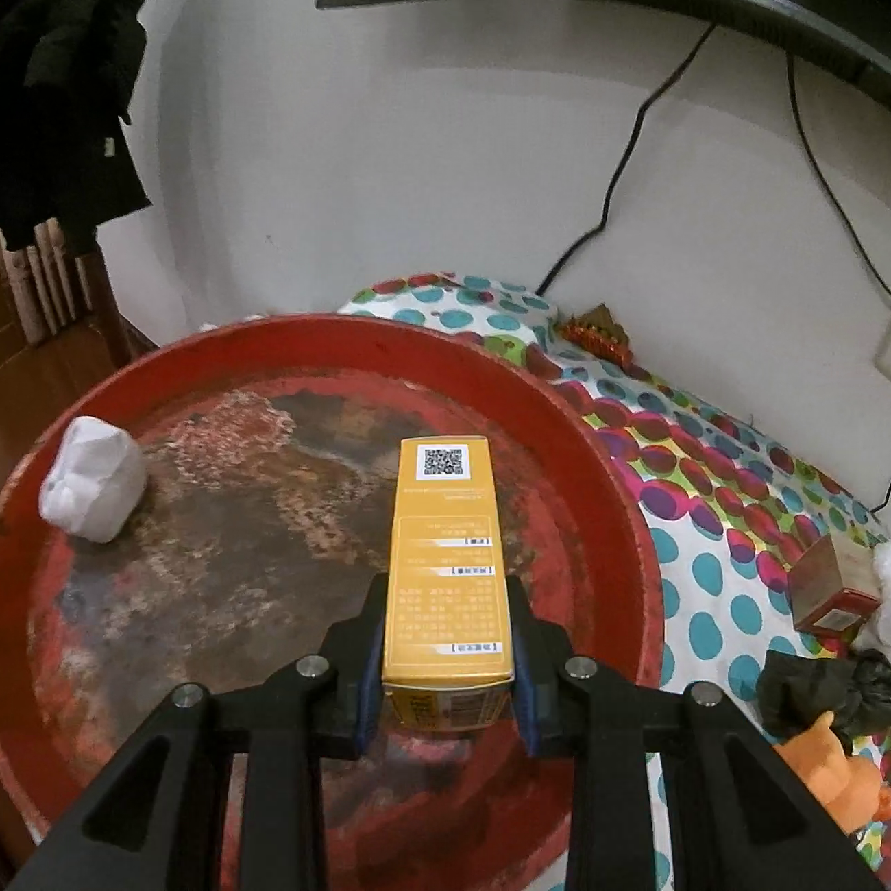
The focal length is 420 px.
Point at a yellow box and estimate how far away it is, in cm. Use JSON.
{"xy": [446, 629], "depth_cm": 9.2}
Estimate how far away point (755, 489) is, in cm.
24.0
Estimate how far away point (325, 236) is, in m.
0.469
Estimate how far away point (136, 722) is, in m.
0.113
